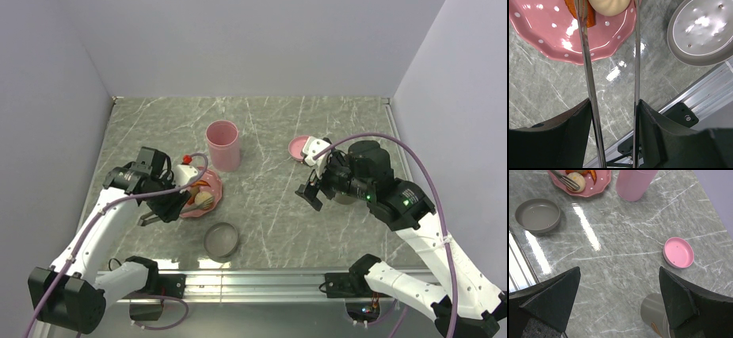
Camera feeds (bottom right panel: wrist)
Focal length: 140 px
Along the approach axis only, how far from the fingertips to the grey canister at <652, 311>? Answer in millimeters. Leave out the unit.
32

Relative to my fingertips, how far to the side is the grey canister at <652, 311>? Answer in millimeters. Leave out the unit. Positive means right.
82

